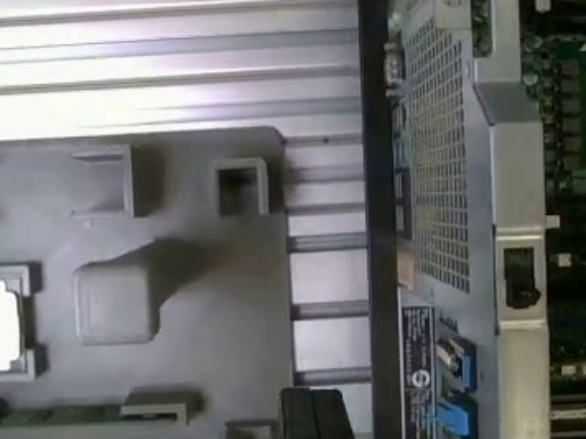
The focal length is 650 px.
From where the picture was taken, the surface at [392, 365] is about 35.9 cm away.
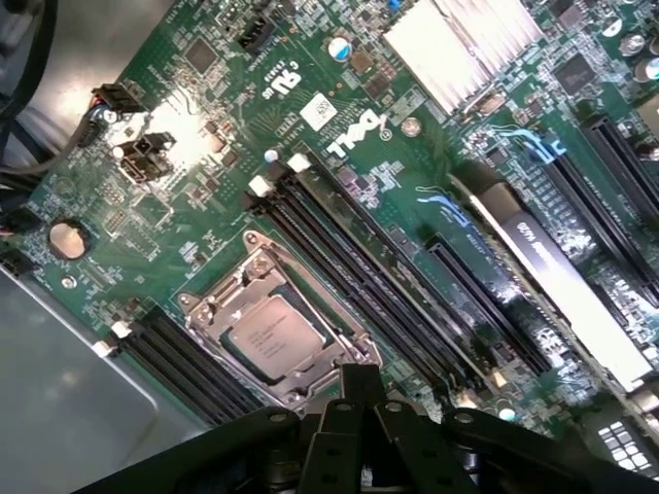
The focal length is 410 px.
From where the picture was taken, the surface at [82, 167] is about 20.7 cm away.
